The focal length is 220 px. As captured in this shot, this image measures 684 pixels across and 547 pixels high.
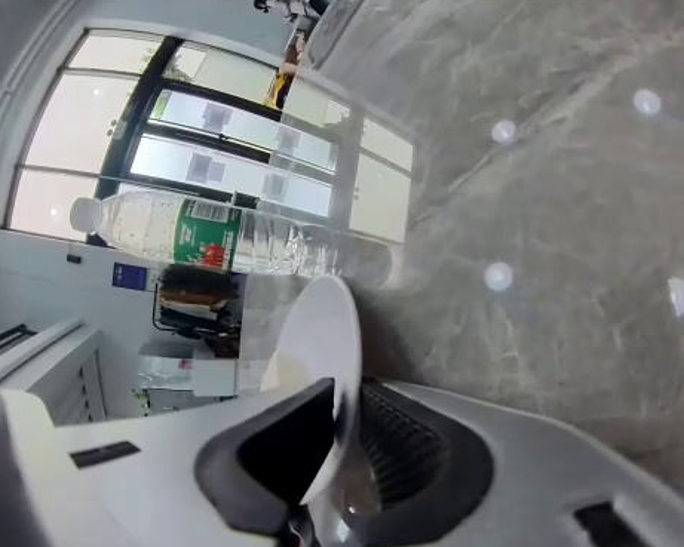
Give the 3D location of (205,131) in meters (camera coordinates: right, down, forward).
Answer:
(-2.221, -2.316, 2.952)

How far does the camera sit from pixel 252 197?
3419mm

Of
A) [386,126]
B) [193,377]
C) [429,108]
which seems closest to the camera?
[429,108]

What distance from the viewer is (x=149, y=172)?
103.13 inches

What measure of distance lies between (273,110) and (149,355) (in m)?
4.257

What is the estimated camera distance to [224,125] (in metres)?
3.082

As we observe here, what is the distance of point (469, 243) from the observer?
0.091 metres

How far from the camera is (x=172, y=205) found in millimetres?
175

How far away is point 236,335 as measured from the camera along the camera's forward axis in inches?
108.54

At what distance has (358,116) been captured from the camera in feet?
0.616

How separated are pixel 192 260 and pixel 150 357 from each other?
3.148 meters

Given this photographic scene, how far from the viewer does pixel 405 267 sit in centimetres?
12.2

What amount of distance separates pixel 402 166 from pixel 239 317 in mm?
3164

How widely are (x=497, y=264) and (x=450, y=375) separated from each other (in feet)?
0.173

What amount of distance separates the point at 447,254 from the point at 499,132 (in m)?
0.062

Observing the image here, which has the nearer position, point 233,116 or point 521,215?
point 521,215

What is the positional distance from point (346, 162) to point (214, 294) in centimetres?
287.2

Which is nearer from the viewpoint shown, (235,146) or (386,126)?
(386,126)

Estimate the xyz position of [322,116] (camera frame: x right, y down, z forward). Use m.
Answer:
(-0.026, -0.217, 0.271)

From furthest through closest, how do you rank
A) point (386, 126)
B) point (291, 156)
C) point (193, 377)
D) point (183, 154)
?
point (183, 154) → point (193, 377) → point (291, 156) → point (386, 126)

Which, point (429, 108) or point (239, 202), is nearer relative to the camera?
point (429, 108)

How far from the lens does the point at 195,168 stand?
2.980m

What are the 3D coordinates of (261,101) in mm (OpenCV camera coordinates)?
(-1428, -3068, 3291)
